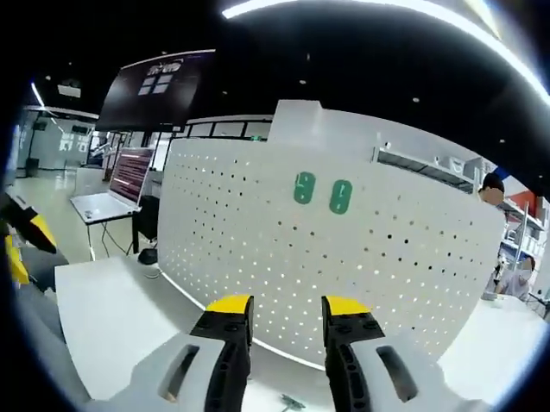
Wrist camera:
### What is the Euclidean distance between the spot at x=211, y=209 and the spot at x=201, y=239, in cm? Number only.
6.8

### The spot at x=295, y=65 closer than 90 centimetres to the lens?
No

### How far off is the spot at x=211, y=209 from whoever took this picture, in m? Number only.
0.322

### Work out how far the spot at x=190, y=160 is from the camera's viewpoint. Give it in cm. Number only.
35.3

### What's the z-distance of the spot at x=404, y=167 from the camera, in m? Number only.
2.044

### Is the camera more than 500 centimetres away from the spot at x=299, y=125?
No

